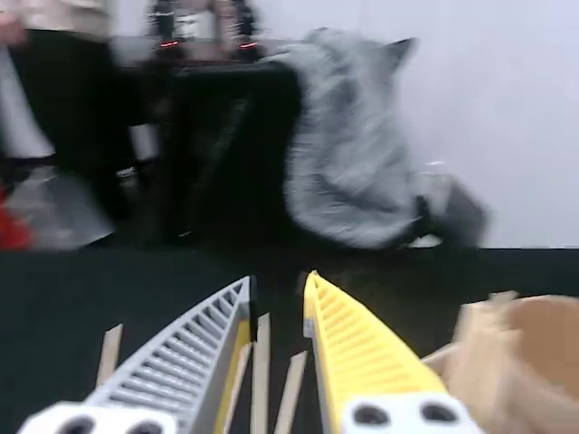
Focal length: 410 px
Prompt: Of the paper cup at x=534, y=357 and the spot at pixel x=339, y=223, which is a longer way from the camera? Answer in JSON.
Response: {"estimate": "spot at pixel x=339, y=223"}

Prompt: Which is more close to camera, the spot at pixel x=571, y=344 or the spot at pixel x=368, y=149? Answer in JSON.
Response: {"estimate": "spot at pixel x=571, y=344"}

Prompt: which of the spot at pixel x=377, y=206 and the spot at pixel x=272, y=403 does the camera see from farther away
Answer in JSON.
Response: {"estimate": "spot at pixel x=377, y=206"}

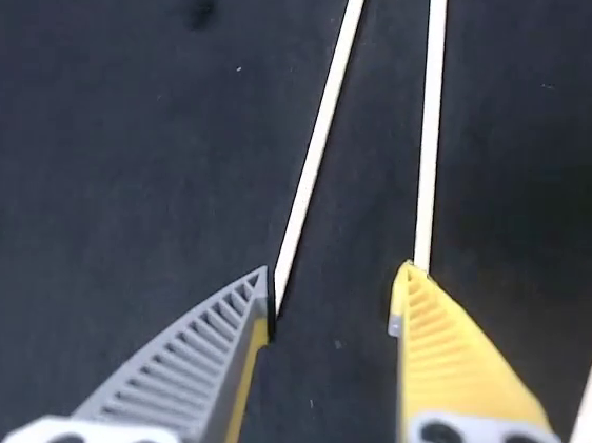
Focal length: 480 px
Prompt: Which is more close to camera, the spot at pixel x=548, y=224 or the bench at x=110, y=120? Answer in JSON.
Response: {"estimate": "spot at pixel x=548, y=224"}

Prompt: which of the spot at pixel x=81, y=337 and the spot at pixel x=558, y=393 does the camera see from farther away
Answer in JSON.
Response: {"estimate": "spot at pixel x=81, y=337"}

